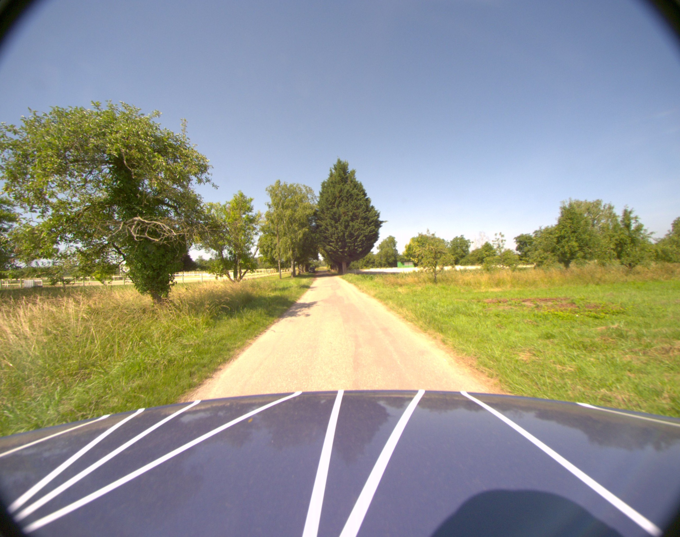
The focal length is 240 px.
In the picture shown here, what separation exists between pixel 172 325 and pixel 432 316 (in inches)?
272

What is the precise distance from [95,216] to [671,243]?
34334 mm

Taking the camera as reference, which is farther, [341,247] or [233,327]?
[341,247]

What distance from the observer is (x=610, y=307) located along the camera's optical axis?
816 centimetres

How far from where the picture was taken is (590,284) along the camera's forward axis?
14623 mm

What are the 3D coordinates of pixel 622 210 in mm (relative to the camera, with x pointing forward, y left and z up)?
(17692, -20868, 4519)

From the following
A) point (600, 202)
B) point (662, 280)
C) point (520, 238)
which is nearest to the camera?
point (662, 280)

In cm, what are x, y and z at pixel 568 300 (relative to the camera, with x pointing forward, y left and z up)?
(979, -933, -120)

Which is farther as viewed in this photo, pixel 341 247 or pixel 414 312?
pixel 341 247

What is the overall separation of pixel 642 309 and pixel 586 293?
5.27m

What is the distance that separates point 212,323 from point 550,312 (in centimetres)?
1037

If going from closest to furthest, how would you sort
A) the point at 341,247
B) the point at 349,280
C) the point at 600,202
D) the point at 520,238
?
1. the point at 349,280
2. the point at 341,247
3. the point at 600,202
4. the point at 520,238

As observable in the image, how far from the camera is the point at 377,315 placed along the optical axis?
317 inches

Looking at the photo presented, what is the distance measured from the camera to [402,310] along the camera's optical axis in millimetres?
7880

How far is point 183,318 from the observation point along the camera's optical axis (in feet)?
22.3

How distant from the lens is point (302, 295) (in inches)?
565

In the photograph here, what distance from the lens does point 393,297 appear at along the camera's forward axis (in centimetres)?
1183

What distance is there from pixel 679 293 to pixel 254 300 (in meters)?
18.6

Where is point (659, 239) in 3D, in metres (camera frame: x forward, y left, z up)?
(18.54, -24.72, 2.43)

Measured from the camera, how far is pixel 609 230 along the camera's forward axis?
18.1 m

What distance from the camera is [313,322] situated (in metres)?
7.42

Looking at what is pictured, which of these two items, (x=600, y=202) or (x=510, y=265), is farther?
(x=600, y=202)

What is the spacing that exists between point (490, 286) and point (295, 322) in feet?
41.5
